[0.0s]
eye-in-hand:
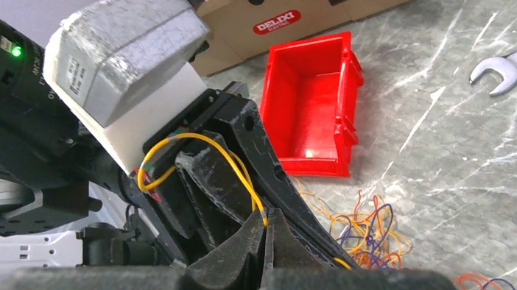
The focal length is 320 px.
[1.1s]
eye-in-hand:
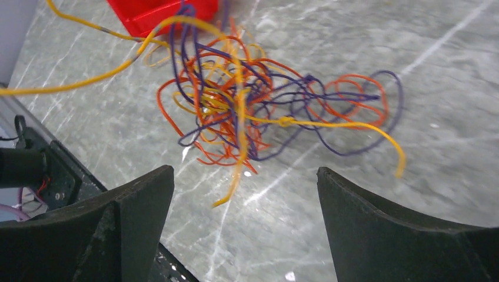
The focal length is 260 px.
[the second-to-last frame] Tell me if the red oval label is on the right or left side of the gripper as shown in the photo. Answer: Right
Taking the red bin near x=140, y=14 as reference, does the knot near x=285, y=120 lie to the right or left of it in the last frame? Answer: Right
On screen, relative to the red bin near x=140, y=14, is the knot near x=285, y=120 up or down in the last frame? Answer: Down
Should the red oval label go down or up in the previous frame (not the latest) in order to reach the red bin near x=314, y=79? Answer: Down
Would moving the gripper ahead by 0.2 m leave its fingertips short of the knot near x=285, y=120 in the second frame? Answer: No
